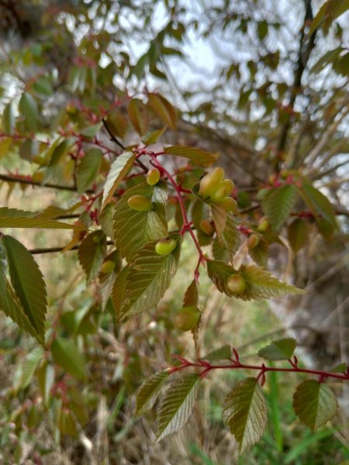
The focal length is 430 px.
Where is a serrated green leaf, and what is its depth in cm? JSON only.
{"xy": [139, 221], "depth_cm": 13.0}
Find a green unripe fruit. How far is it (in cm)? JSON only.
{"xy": [211, 182], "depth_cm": 12.4}
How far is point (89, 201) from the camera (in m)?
0.17
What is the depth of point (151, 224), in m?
0.13
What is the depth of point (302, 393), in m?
0.15
